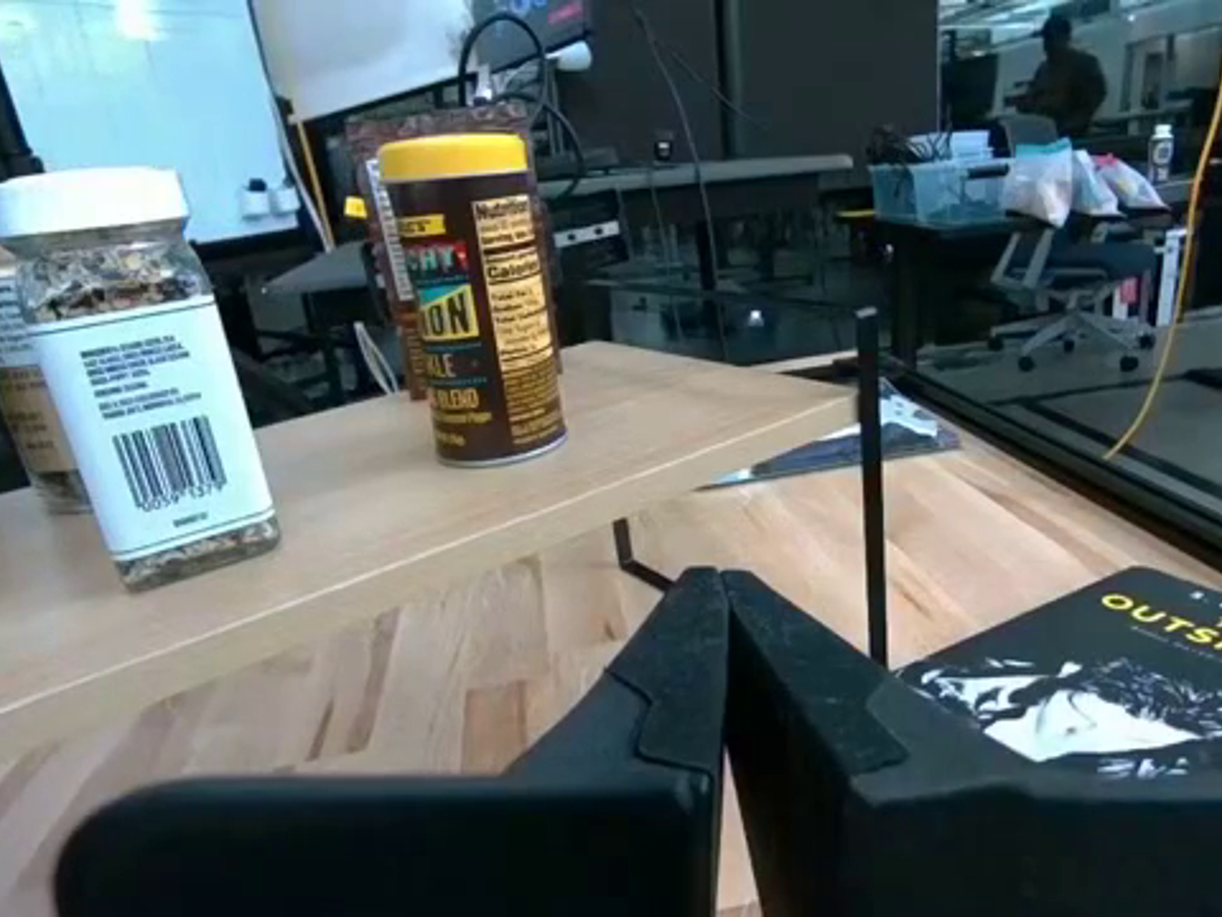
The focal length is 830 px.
<question>If you were moving the jar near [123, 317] instead, would you move it right or left, as the camera sees it, to put it dead centre?</question>
<answer>right</answer>
<question>To tow the jar closer to the centre of the photo, which side of it should the rope be tied to, right or left?</question>
<answer>right</answer>
